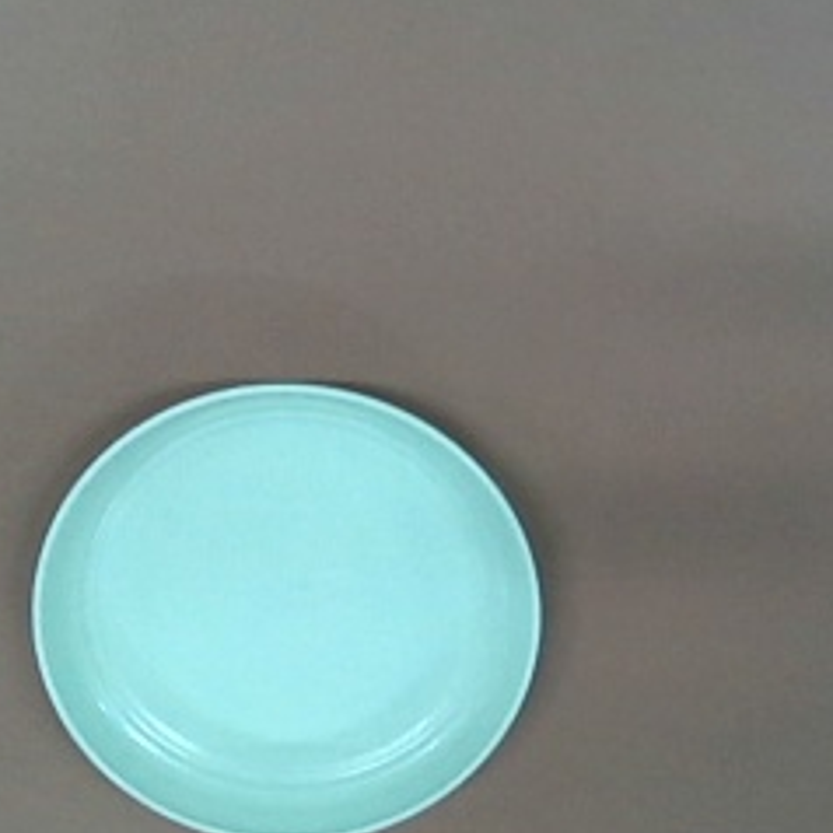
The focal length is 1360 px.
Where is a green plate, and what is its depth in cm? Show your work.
Pixel: (288, 617)
Edges: (33, 616), (544, 616)
Size in the image = 544 - 33 = 511 px
True size ≈ 20.0 cm
Distance from the camera = focal length · true size / size in the image = 1360 · 20.0 / 511 = 53.2 cm
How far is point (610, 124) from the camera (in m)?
0.500
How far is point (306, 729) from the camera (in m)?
0.569
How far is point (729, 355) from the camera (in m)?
0.528
